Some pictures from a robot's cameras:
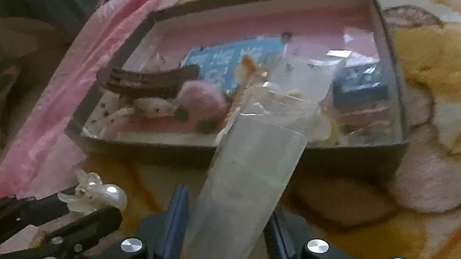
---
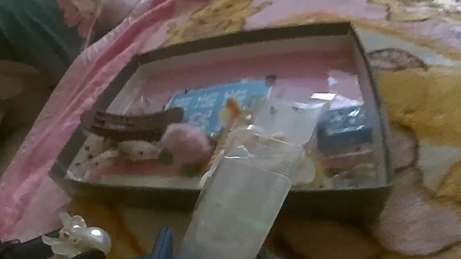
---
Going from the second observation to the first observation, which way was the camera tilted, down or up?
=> down
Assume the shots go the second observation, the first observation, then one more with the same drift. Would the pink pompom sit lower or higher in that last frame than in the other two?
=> higher
